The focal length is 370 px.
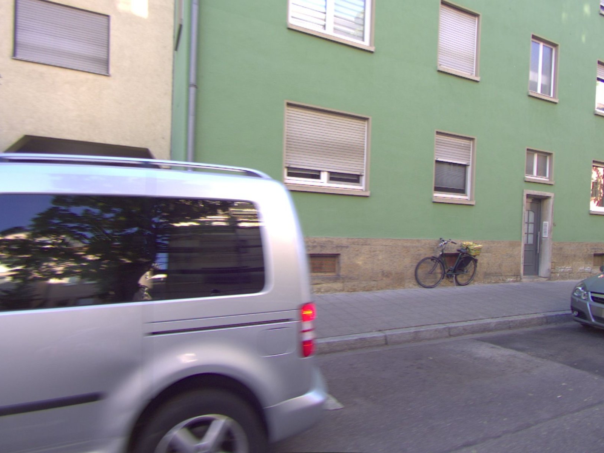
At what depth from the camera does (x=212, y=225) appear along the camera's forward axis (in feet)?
7.15

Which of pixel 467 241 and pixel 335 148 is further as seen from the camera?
pixel 467 241

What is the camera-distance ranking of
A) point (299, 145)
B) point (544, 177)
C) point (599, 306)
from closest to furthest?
point (599, 306) < point (299, 145) < point (544, 177)

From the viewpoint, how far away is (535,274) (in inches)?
410

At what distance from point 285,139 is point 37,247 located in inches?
223

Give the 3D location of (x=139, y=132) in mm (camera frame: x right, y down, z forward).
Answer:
(-3774, -2114, 8990)

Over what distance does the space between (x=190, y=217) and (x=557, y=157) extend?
38.6 ft

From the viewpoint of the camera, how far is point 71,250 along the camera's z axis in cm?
232

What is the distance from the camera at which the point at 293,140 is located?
7362mm

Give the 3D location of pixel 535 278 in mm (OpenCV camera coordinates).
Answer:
(6627, 1417, 10107)

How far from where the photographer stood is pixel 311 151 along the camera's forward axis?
24.7 ft

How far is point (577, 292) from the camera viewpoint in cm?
600

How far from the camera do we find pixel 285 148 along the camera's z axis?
7.31m

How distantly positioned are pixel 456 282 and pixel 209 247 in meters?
8.20

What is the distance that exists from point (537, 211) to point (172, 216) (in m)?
11.4

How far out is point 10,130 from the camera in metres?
8.03

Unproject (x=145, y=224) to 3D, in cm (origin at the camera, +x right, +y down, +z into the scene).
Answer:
(-81, -1, 200)

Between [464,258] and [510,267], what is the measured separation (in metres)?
1.88

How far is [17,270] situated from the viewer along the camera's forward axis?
1.97 m

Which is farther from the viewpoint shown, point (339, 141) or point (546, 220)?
point (546, 220)

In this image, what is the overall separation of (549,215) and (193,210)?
11274 millimetres

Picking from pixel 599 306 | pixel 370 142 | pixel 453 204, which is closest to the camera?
pixel 599 306

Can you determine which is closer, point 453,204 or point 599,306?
point 599,306
